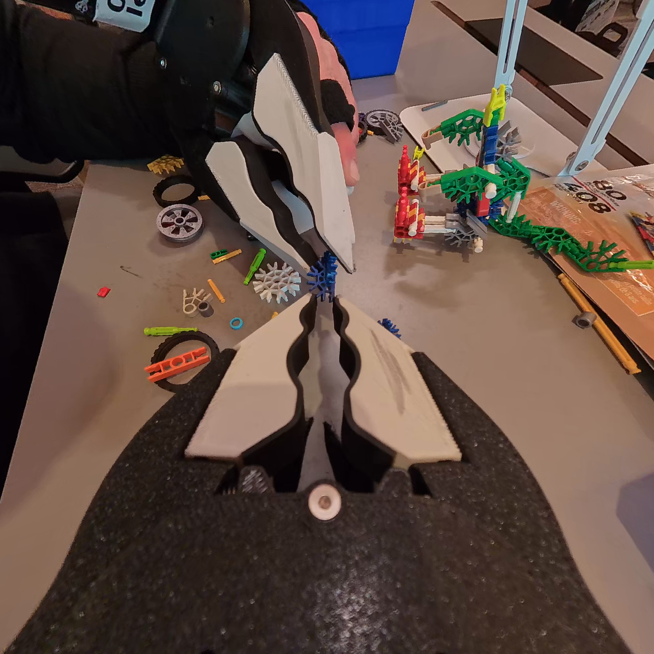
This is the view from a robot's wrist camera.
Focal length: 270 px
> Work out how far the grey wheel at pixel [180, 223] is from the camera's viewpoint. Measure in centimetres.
The camera is 24.8 centimetres from the grey wheel at pixel [180, 223].
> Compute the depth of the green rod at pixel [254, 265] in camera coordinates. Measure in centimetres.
Maybe 23.0 centimetres.
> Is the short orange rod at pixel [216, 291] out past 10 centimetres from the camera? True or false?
True
